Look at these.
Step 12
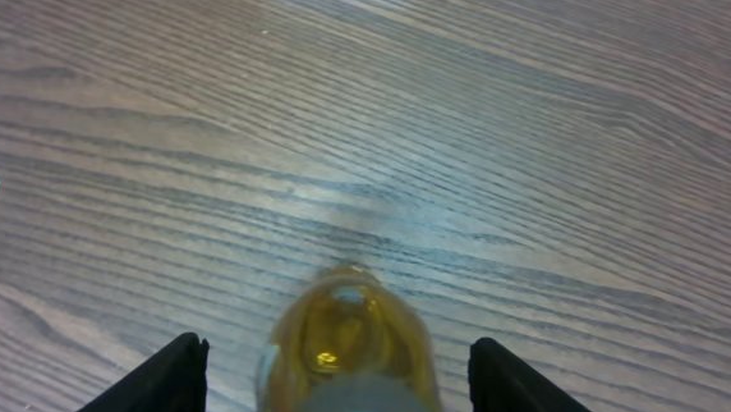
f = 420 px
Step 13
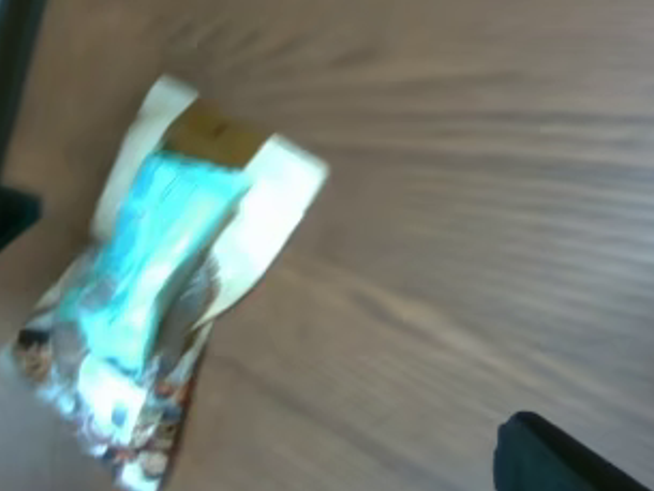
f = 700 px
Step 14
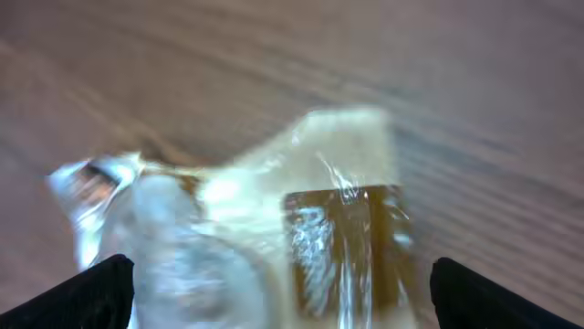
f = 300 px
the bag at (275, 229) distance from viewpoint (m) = 0.21
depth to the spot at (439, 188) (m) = 0.19
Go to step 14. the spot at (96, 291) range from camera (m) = 0.08
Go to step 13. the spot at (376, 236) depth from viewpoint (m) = 0.37
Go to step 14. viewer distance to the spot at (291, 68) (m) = 0.21
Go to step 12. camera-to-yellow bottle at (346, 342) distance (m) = 0.18
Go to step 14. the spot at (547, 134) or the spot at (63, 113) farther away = spot at (63, 113)
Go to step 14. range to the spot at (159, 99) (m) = 0.23
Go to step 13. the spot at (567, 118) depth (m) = 0.32
